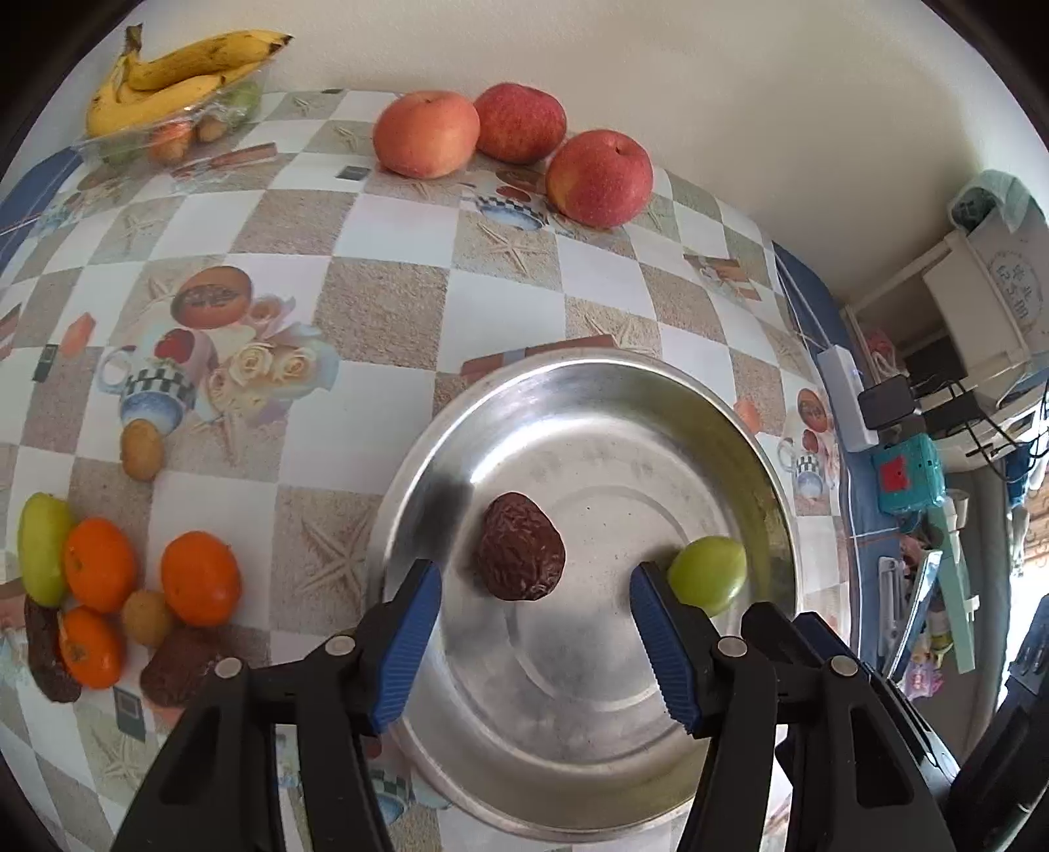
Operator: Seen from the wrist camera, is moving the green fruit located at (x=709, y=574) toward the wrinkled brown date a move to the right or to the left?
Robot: Left
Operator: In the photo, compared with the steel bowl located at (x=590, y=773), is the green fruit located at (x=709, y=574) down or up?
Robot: Up
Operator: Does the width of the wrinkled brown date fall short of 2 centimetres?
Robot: No
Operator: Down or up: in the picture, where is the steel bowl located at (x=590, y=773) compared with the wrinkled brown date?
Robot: Down
